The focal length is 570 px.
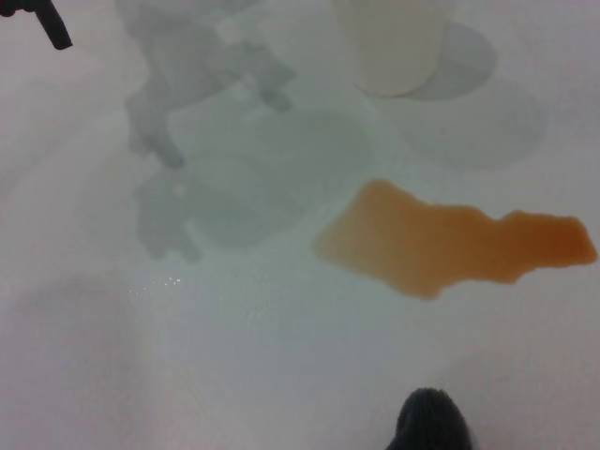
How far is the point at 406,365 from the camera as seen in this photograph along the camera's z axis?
0.24 m

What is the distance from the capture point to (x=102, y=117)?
358 millimetres

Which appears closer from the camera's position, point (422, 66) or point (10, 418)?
point (10, 418)

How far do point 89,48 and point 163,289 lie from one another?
0.717 ft

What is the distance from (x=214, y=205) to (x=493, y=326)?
0.502ft

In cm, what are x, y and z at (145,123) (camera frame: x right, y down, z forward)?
(-9.9, -6.3, 35.0)

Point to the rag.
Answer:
[428,425]

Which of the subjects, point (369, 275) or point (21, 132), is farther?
point (21, 132)

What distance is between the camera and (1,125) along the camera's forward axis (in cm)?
36.6

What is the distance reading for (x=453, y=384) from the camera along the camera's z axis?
0.763 feet

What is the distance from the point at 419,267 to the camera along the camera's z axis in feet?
0.87

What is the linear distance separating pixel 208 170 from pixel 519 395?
0.20m

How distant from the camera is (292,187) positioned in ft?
1.00

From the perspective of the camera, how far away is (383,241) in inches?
10.94

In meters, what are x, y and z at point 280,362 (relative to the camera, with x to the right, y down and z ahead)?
(-0.011, 0.059, 0.247)

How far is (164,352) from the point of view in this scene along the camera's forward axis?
10.11 inches

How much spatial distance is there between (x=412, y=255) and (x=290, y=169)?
8.7 centimetres
